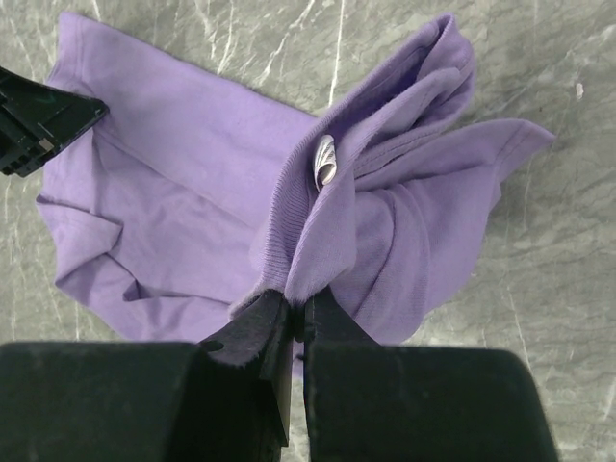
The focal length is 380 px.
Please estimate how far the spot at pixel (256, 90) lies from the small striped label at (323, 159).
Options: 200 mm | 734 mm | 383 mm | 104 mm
200 mm
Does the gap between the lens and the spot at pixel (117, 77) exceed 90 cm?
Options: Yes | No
No
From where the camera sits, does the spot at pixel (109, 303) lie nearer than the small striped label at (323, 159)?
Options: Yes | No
No
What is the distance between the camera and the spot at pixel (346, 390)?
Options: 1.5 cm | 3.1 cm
3.1 cm
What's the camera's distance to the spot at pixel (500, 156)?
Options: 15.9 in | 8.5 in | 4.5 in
8.5 in
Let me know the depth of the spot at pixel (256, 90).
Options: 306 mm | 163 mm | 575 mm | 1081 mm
306 mm
